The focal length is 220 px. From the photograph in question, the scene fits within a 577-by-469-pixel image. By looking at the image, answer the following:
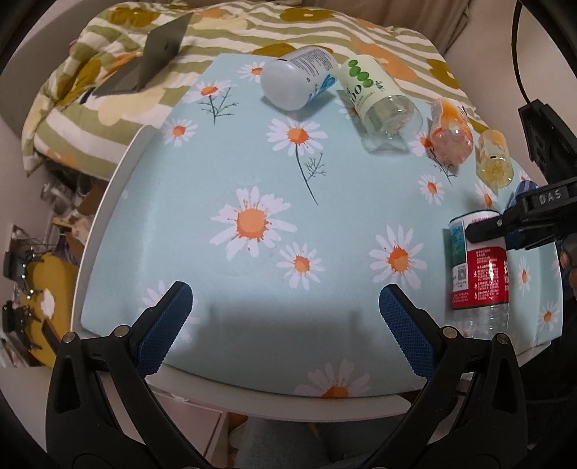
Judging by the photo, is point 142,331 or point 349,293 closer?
point 142,331

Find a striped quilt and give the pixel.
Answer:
(90, 83)

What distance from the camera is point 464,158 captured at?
203mm

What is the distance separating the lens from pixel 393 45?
725 mm

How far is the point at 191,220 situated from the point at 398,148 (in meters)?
0.24

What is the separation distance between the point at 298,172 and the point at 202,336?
0.532 ft

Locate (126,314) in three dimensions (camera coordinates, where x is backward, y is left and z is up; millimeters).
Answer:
(-142, 137, -78)

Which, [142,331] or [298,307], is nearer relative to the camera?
[142,331]

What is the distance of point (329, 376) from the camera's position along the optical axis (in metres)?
0.14

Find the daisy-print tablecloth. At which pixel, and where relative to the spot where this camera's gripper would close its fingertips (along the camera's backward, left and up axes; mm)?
(252, 173), offset (-67, 30, 80)

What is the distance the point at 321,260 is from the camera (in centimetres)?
17.7

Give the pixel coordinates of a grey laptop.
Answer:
(151, 59)

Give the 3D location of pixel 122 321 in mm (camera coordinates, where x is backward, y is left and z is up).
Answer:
(-138, 140, -84)

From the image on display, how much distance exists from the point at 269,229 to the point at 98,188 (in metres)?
0.89

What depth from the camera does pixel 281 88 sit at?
194 millimetres

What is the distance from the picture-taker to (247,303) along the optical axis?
159 millimetres

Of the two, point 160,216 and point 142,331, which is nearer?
point 142,331

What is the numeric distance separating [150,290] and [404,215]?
24.3 centimetres

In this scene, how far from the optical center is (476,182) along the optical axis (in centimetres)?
23.6

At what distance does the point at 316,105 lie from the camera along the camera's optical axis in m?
0.24
